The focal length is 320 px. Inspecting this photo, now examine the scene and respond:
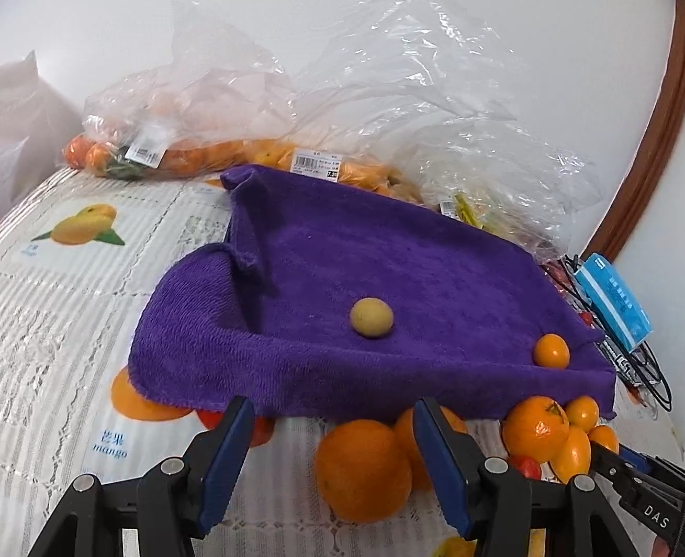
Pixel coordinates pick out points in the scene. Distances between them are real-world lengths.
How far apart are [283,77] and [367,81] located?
0.226ft

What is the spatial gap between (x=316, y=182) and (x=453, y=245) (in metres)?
0.163

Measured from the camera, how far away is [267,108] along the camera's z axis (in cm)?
24.0

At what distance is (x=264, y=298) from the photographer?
191mm

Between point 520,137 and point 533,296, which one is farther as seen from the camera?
point 533,296

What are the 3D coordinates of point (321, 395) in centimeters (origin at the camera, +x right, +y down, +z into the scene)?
(-0.9, 5.1, 13.3)

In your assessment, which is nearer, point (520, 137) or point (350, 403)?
point (350, 403)

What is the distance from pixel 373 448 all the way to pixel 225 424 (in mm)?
54

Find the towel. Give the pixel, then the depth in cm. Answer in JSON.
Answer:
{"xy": [392, 282], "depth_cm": 25.4}

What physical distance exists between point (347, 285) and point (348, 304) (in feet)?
0.069

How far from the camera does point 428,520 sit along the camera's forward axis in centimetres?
11.5

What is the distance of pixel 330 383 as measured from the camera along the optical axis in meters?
0.132

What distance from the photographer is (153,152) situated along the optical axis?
0.251 m

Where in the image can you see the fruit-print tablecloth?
[25, 324]

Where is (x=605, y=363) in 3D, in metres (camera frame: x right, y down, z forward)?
(0.247, 0.068, 0.218)

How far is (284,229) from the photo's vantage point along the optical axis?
26.3 cm

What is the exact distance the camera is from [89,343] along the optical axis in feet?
0.421

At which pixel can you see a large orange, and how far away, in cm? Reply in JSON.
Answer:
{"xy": [363, 470], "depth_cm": 9.8}

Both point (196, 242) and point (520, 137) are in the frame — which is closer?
point (196, 242)

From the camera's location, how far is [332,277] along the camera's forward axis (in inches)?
9.20
